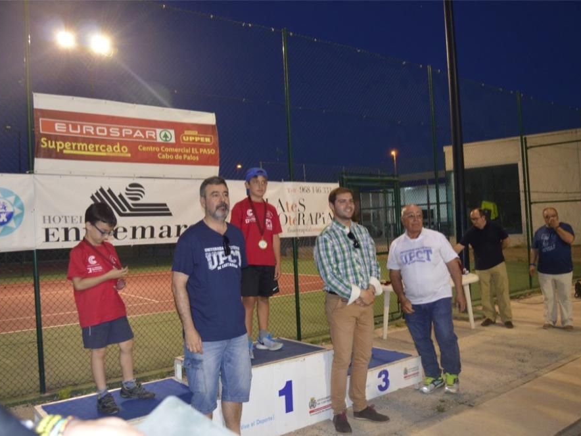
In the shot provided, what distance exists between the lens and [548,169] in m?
24.8

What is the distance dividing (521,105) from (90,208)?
37.5 ft

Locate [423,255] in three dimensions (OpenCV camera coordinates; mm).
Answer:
(1486, 419, 5287)

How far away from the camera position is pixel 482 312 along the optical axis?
9.27 meters

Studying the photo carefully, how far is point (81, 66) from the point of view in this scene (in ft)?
23.0

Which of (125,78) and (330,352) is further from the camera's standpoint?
(125,78)

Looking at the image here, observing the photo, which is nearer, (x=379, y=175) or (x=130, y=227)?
(x=130, y=227)

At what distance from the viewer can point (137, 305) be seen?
13.2 meters

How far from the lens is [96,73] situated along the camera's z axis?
7075mm

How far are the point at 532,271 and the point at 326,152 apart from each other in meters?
5.31

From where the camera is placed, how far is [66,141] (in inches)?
200

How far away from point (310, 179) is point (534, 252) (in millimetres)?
5655

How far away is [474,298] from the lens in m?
11.3

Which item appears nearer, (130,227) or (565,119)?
(130,227)

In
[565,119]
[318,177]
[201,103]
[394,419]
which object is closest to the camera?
[394,419]

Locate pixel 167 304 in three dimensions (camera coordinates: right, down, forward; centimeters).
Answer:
(-351, 248, 1330)

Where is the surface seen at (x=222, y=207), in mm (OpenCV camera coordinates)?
(-520, -81, 3565)

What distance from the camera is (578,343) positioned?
23.1 feet

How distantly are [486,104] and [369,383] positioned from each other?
33.0 ft

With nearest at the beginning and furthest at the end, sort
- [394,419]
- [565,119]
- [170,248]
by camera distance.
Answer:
[394,419] → [565,119] → [170,248]

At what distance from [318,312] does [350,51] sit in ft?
18.5

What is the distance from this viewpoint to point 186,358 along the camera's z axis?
3.53 m

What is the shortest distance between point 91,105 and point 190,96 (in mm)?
1621
